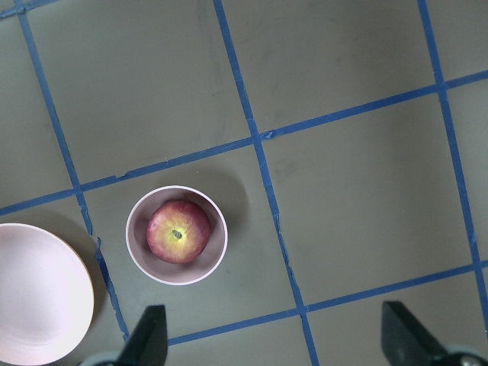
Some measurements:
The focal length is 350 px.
**Question:** hand lined up w/ the bowl near column 187, row 274 to within 2 in? Answer yes or no.
**Answer:** no

**Question:** what's the forward distance to the apple from the fingertips along the gripper's pointing direction
No need to be exact. Answer in a sentence.
**Answer:** That'd be 10 in.

**Question:** Which side would I find the apple on relative to my fingers, left or right? Tell me briefly.
**Answer:** Hmm, left.

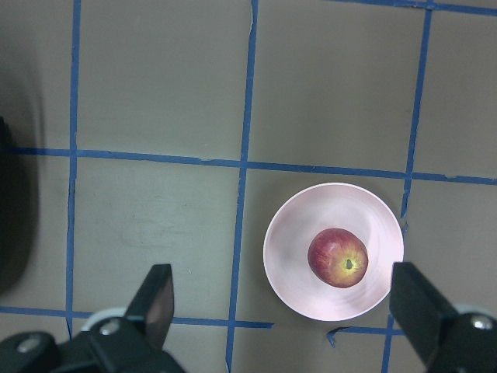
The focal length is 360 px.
**Question:** what's the forward distance to the apple from the fingertips along the gripper's pointing direction
No need to be exact. Answer in a sentence.
**Answer:** That'd be 11 in.

**Question:** Which side would I find the bowl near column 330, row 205 on relative to my fingers, left or right? Tell me briefly.
**Answer:** Hmm, right.

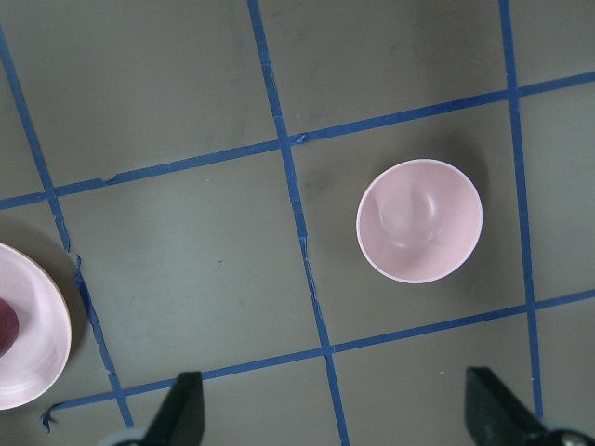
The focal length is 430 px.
**Question:** what's the forward distance to the bowl near column 420, row 214 from the fingertips along the gripper's pointing direction
No need to be exact. Answer in a sentence.
**Answer:** That'd be 12 in.

**Question:** Which side would I find the apple on relative to my fingers, left or right? Tell me briefly.
**Answer:** Hmm, left.

